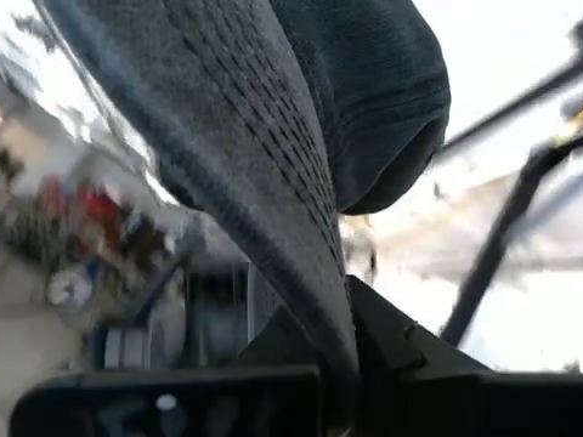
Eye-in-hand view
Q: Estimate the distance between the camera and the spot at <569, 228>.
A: 247.4 cm
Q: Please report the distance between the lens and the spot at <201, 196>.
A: 6.4 cm
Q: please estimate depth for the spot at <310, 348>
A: 6.5 cm
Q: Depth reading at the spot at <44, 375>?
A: 280.5 cm
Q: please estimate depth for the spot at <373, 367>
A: 7.1 cm
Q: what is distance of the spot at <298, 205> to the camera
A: 8.0 cm
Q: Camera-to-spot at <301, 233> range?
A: 7.8 cm
